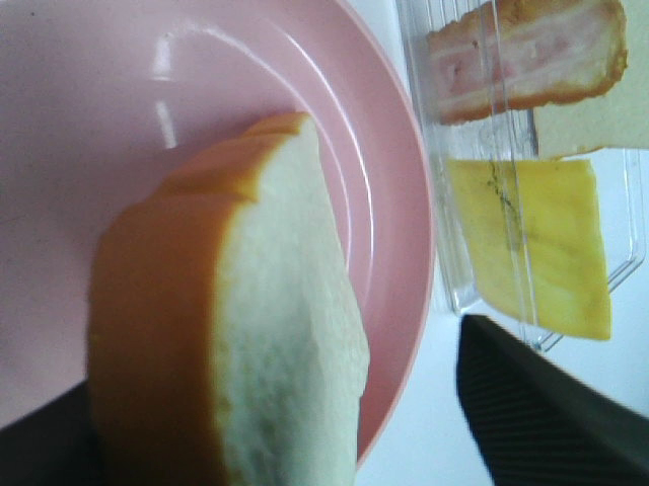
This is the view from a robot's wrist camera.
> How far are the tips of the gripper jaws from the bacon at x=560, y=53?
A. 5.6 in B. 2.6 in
A
